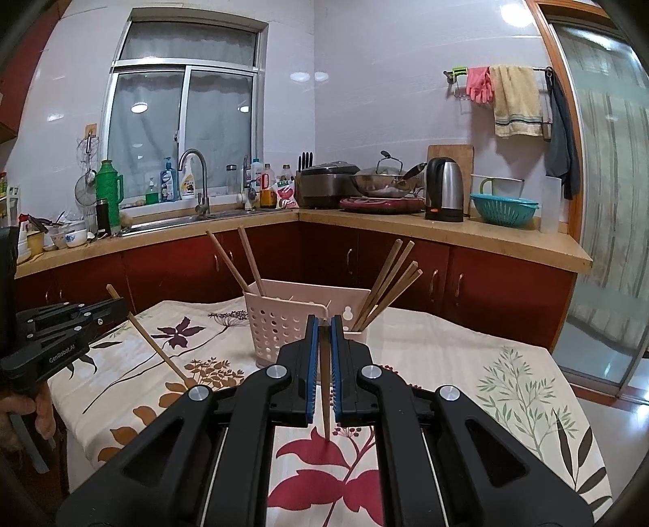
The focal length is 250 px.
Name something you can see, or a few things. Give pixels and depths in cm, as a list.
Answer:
- pink perforated utensil holder (291, 320): 33.9 cm

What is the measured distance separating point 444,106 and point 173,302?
1449 millimetres

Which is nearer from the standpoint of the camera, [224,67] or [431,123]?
[431,123]

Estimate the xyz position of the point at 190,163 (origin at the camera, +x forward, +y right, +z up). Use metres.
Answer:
(1.278, -0.819, 0.590)

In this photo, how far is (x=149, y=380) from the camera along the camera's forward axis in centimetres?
32.4

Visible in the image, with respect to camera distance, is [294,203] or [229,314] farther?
[294,203]

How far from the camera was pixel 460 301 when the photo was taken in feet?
2.110

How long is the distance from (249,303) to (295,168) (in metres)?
1.291

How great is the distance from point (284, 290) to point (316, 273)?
744 millimetres

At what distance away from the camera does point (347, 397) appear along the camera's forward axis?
6.9cm

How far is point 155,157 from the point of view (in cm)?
123.5

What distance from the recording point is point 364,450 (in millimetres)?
238

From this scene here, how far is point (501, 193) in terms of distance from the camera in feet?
2.528

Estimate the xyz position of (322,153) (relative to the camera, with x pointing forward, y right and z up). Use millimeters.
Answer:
(1748, -24, 804)

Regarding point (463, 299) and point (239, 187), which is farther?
point (239, 187)

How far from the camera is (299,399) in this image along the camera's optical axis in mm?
68

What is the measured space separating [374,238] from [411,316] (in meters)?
0.331

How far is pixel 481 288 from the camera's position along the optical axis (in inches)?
23.18
